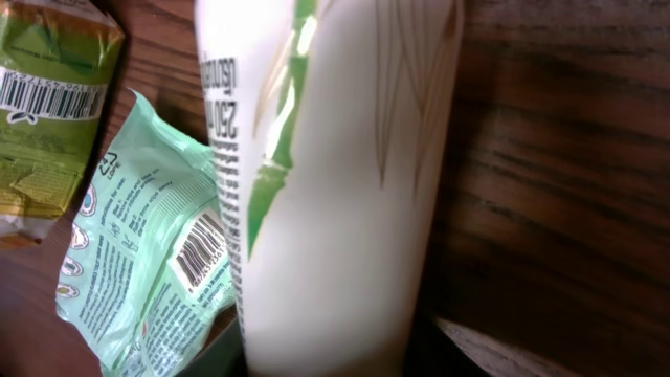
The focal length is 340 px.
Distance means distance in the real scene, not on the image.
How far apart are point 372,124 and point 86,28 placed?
12.6cm

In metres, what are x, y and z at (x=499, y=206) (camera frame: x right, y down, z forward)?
(0.042, 0.005, 0.084)

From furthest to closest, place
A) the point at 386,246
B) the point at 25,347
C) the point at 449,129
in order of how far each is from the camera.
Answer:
the point at 25,347, the point at 449,129, the point at 386,246

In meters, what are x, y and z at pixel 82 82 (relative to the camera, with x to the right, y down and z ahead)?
(-0.098, -0.041, 0.131)

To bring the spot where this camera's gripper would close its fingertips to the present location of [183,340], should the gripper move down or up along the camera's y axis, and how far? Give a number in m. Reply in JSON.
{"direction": "down", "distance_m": 0.022}

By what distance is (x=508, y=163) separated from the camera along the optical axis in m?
0.081

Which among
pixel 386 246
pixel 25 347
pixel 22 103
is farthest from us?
pixel 25 347

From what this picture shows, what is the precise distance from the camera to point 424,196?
0.204 feet

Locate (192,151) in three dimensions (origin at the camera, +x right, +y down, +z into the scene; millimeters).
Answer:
(-50, -13, 121)

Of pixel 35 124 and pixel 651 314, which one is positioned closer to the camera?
pixel 651 314

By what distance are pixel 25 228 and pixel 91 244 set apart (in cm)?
6.4

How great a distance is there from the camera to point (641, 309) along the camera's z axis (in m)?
0.074

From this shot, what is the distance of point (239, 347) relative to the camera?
6.4cm

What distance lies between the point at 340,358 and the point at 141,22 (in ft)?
0.463

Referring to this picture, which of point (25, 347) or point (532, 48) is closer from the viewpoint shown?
point (532, 48)

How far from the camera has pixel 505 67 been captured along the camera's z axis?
3.03 inches

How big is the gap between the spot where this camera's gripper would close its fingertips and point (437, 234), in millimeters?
36

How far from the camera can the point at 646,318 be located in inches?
2.93

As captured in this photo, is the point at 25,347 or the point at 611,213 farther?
the point at 25,347

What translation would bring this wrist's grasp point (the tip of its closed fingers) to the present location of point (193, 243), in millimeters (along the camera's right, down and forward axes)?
(-46, -16, 17)

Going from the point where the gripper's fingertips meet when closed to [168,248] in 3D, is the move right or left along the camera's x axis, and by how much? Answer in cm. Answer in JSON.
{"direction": "left", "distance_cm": 5.6}

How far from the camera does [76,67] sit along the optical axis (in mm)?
127

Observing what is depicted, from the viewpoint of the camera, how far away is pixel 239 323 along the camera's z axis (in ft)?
0.238

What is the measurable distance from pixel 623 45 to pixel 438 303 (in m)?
0.074

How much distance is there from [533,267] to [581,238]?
13 mm

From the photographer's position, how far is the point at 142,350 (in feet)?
0.443
